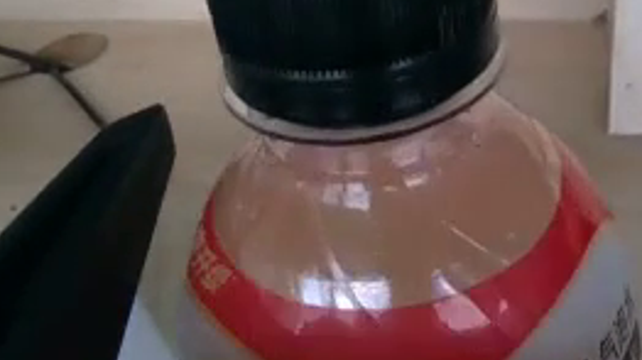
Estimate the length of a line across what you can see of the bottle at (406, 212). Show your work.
Actual size ≈ 4.8 cm
Edge pixels: (203, 209), (608, 215)
Size in pixels = √((608 − 203)² + (215 − 209)²) = 405 px
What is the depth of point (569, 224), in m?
0.090
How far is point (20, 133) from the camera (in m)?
0.420
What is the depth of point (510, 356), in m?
0.083
